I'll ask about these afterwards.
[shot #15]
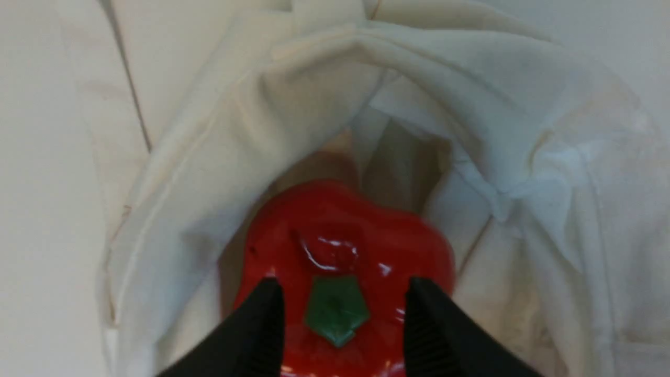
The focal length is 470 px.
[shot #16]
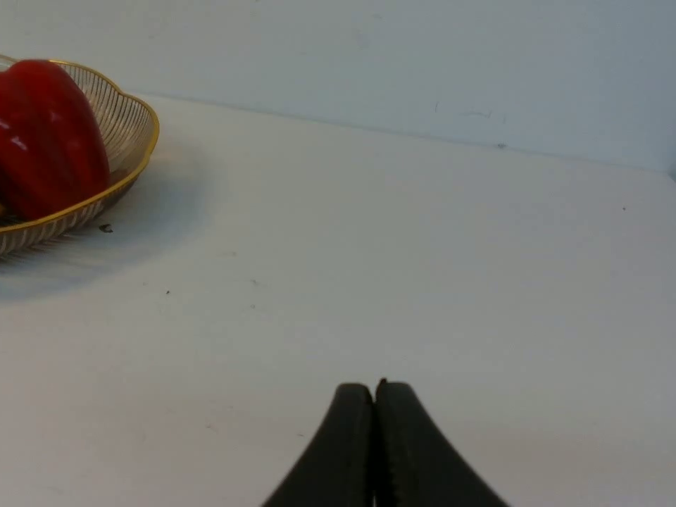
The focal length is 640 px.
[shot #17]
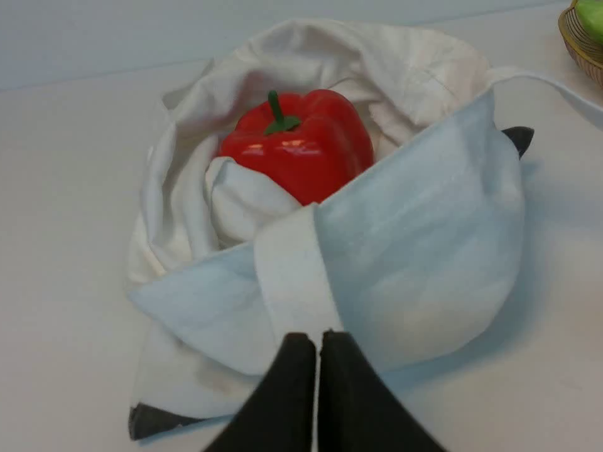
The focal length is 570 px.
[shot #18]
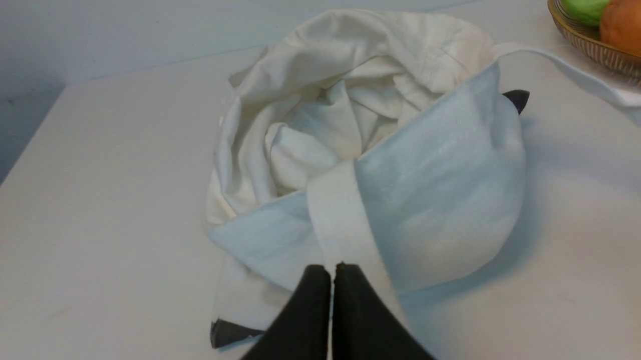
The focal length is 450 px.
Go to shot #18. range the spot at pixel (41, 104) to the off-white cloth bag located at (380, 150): 21.0 inches.
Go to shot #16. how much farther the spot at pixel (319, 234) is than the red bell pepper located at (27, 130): 2.9 inches.
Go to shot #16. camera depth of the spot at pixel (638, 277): 16.9 inches.
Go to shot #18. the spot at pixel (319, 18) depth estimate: 12.6 inches.
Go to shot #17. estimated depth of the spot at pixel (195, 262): 8.7 inches.
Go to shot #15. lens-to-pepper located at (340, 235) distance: 6.0 inches.
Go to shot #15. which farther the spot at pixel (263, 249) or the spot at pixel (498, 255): The spot at pixel (498, 255).
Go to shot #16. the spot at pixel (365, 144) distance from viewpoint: 21.3 inches.
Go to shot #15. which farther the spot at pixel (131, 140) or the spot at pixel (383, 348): The spot at pixel (131, 140).
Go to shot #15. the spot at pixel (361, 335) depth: 5.9 inches.
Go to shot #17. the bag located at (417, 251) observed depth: 8.9 inches.
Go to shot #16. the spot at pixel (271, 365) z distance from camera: 12.6 inches.
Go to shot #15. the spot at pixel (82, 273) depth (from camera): 8.6 inches.
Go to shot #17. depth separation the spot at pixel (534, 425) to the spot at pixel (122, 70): 12.3 inches.
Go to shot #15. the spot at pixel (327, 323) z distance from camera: 5.7 inches.
